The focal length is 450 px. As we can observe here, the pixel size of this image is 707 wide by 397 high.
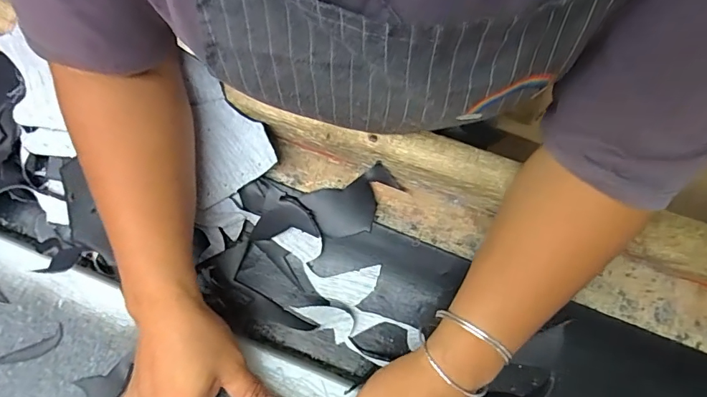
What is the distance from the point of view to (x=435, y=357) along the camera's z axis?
322 mm

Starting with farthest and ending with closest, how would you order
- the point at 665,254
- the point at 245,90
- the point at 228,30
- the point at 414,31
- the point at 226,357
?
the point at 665,254 → the point at 226,357 → the point at 245,90 → the point at 228,30 → the point at 414,31

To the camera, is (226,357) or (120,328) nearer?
(226,357)

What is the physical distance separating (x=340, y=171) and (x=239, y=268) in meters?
0.14

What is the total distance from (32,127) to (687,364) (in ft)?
2.11

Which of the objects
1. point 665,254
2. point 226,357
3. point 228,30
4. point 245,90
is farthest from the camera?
point 665,254

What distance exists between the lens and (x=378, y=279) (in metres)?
0.42

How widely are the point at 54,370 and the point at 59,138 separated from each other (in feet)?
0.71

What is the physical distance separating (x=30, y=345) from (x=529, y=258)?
42.1cm

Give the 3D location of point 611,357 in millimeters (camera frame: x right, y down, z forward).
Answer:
(229, 140, 397)

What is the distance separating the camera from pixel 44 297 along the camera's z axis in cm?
40.0

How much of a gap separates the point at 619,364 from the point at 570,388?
0.05 meters

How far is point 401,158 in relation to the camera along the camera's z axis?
40.7 centimetres

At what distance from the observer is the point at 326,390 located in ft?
1.24

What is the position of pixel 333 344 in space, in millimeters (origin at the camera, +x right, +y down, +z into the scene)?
(-18, 136, 418)

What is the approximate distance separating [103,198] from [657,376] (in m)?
0.49

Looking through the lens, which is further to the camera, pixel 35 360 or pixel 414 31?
pixel 35 360

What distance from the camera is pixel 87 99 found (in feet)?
1.13

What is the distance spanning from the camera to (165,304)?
0.34m

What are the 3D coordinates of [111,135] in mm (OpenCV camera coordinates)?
(-187, -48, 347)

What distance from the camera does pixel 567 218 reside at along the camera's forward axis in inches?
11.90

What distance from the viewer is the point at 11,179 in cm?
44.5

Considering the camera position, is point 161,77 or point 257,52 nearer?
point 257,52
